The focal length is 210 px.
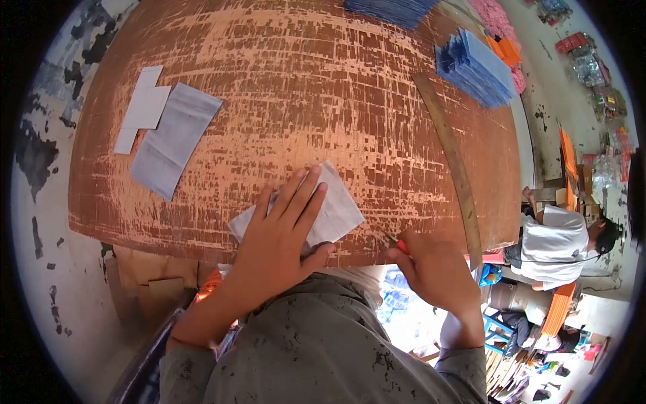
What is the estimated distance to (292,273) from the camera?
258mm

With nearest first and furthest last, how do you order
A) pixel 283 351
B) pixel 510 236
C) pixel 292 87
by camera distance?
pixel 283 351, pixel 292 87, pixel 510 236

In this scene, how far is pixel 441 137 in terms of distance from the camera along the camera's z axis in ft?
1.12

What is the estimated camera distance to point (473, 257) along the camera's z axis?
362mm

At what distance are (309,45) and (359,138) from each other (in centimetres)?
19.3

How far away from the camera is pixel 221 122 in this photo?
25.6 cm

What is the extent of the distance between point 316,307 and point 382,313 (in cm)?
114.7

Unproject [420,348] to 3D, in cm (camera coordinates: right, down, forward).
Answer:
(78.5, 127.0, 130.3)

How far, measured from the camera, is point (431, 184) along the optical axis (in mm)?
336

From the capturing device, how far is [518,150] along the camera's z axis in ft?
1.38

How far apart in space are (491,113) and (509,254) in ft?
2.78

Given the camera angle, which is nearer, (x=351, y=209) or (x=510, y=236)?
(x=351, y=209)

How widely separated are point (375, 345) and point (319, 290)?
0.17 metres

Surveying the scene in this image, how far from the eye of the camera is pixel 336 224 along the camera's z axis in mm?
300

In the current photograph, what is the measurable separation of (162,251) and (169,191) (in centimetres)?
9.6

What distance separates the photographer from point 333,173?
0.29 metres

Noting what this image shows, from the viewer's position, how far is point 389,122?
0.32 m

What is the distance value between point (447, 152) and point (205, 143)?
413mm

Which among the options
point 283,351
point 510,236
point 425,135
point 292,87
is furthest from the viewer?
point 510,236

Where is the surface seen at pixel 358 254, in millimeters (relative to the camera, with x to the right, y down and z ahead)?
(45, 82, 305)

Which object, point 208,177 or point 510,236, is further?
point 510,236

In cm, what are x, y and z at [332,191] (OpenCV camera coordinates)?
(0.5, -1.3, 29.8)
